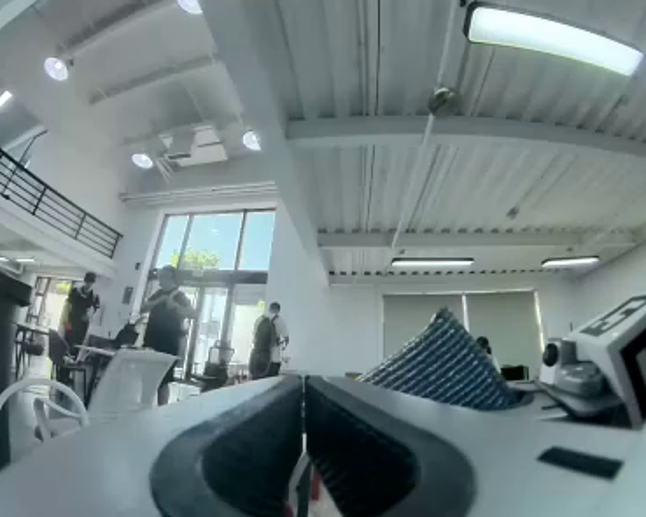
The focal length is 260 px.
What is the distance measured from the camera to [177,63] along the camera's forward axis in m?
3.817

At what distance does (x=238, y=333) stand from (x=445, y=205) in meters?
4.556

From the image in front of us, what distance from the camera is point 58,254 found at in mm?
4435

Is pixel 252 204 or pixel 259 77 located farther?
pixel 252 204

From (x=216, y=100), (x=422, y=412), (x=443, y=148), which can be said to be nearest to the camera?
(x=422, y=412)

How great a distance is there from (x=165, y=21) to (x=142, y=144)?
3188 millimetres

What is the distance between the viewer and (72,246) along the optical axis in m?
4.751

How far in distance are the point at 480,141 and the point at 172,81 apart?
18.102ft

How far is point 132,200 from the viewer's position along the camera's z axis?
628.5cm

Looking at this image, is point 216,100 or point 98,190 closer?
point 216,100

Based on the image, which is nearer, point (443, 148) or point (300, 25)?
point (300, 25)

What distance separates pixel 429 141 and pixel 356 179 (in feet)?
3.293

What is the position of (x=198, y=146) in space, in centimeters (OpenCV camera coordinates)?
(-287.3, -260.8, 534.0)

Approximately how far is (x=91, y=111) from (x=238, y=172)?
4.090m

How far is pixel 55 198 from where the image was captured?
406.4 cm

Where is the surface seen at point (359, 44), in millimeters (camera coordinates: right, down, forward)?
(250, -1288, 1300)

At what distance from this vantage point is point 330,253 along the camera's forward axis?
4598mm

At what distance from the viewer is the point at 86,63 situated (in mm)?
3333

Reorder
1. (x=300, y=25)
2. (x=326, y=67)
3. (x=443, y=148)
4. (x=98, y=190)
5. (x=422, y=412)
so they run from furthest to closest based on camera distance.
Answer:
1. (x=98, y=190)
2. (x=443, y=148)
3. (x=326, y=67)
4. (x=300, y=25)
5. (x=422, y=412)

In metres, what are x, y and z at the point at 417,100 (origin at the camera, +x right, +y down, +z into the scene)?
(0.707, -1.129, 1.669)

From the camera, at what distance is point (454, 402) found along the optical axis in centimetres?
14.8

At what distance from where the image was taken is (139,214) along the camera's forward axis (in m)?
6.428

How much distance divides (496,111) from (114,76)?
6.730m
